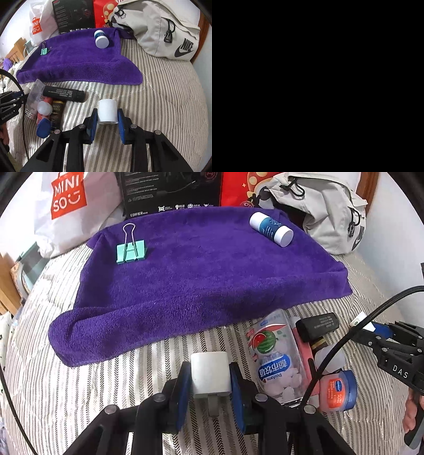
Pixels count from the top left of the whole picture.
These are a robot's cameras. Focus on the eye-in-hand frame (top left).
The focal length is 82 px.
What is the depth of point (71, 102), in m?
0.135
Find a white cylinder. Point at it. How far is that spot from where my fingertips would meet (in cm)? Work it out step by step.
Where the fingertips would meet: at (108, 112), depth ≈ 12.9 cm
White cylinder: at (107, 111), depth ≈ 9.9 cm
Forward = object depth - fingertip depth = 9.9 - 12.9 = -3.0 cm
Right of the fingertips ≈ -0.1 cm
Down from the fingertips ≈ -1.0 cm
Straight-line distance = √(forward² + right² + down²) = √((-3.0)² + (-0.1)² + (-1.0)²) = 3.2 cm
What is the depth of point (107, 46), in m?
0.203
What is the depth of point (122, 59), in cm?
12.9
